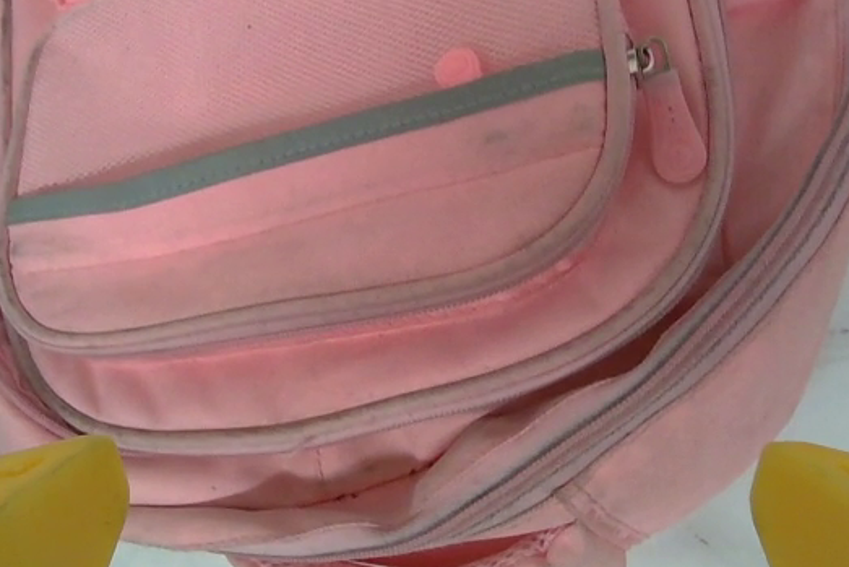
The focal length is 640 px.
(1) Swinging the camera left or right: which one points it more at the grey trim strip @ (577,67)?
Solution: right
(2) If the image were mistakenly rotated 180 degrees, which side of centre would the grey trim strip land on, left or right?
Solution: left
